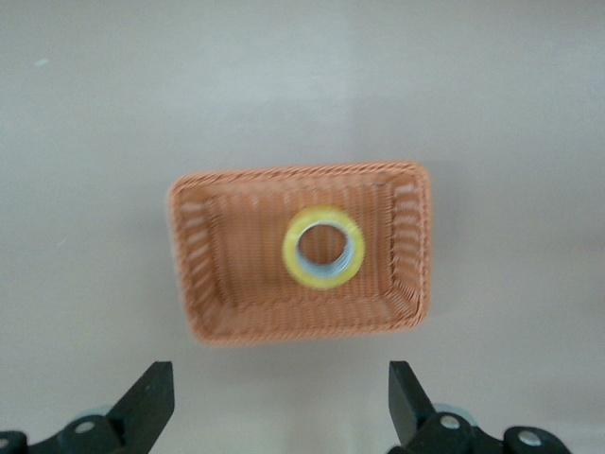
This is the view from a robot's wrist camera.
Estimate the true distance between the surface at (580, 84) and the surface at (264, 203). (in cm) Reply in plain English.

roughly 48.5 cm

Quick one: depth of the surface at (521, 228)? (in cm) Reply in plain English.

About 56.8 cm from the camera.

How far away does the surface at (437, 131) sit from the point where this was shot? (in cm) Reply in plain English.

It's roughly 52.5 cm from the lens.

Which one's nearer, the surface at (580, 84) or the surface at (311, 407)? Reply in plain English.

Going with the surface at (580, 84).

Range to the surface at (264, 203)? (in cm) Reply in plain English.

The surface at (264, 203) sits about 53.3 cm away.

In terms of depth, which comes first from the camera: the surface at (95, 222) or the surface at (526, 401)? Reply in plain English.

The surface at (95, 222), by the look of it.

